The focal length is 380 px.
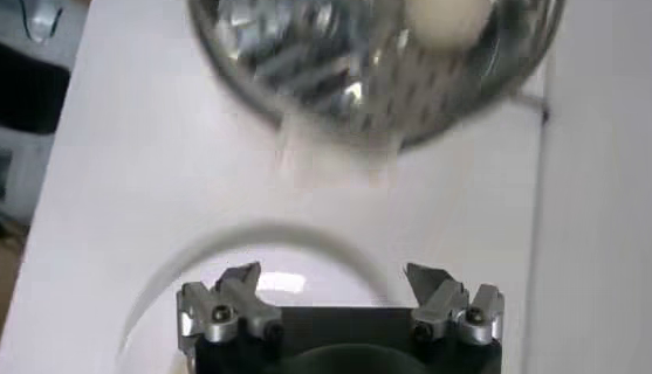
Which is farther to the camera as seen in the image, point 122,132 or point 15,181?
point 15,181

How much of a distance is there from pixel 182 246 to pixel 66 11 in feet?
2.997

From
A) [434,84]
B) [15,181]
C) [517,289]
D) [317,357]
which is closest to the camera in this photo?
[317,357]

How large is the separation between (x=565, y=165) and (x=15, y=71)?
1.012m

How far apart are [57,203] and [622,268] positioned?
0.675 metres

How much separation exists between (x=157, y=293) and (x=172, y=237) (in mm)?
63

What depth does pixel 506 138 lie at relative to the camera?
514mm

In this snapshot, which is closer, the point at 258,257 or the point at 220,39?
the point at 220,39

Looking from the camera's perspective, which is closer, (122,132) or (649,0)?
(122,132)

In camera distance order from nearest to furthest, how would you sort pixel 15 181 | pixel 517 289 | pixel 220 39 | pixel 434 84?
pixel 220 39 → pixel 434 84 → pixel 517 289 → pixel 15 181

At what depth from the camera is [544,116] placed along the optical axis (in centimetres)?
52.7

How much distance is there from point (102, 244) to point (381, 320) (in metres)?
0.369

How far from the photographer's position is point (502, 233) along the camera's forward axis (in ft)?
1.644

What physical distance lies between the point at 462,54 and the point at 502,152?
0.211 metres

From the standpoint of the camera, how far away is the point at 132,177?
42.5 centimetres

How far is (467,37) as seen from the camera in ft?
1.099

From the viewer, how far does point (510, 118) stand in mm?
518

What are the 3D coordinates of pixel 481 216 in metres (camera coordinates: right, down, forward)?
(0.200, 0.038, 0.498)

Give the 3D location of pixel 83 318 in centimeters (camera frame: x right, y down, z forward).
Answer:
(-26.0, 14.1, 40.3)

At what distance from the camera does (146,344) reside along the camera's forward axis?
39.6 cm

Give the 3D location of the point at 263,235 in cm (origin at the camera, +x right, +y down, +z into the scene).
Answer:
(-7.2, 5.6, 44.3)

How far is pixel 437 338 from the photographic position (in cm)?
14.9

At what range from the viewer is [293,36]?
12.64 inches
